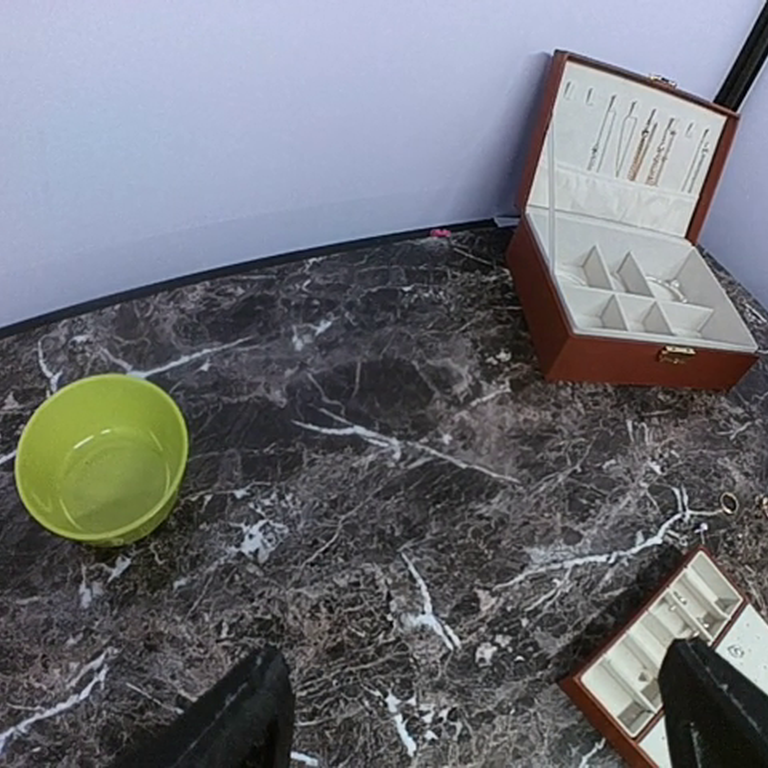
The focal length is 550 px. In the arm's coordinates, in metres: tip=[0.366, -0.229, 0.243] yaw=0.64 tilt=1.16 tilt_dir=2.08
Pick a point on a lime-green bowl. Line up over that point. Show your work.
Lime-green bowl: pixel (104, 447)
Spot straight below the gripper: (359, 747)
Gap right in the image: about -0.191 m
Gap up in the image: about 0.155 m
Image right, in the arm's axes = (cos(yaw), sin(yaw)) = (cos(0.64), sin(0.64)) = (0.802, 0.597)
Image up, in the arm's axes = (-sin(yaw), cos(yaw)) = (-0.597, 0.802)
Move = gap right * image right + gap up * image up = -0.191 * (0.802, 0.597) + 0.155 * (-0.597, 0.802) = (-0.246, 0.010) m
Target = tip + move = (0.366, -0.229) + (-0.246, 0.010) = (0.120, -0.219) m
Length of the move = sqrt((-0.246)^2 + 0.010^2) = 0.246 m
Lined up before moving (within 0.02 m)? 0.246 >= 0.02, so no
